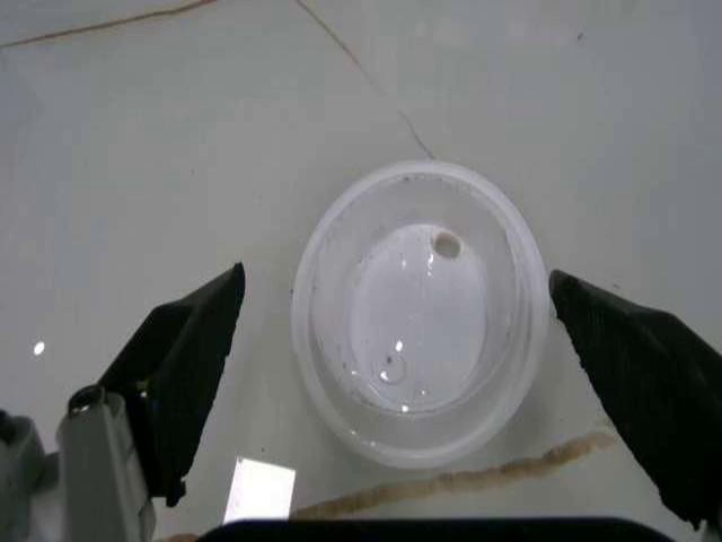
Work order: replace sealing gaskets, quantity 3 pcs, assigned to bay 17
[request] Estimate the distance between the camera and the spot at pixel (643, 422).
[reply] Close to 3.3 in.
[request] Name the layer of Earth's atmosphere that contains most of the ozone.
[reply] The stratosphere
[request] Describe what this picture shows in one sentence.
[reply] A round, translucent white plastic container or lid sits between the black fingers of a gripper, seen from above.
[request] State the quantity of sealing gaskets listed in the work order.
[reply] The work order lists 3 pcs of sealing gaskets.
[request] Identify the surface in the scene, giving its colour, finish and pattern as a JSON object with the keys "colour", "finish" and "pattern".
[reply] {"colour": "white", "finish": "glossy", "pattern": "brown marble-like veins"}
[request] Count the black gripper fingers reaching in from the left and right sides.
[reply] Two
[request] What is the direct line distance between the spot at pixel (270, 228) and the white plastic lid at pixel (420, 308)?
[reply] Approximately 3.3 in.
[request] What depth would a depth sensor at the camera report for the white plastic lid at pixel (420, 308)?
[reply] Looks like 6.1 in.
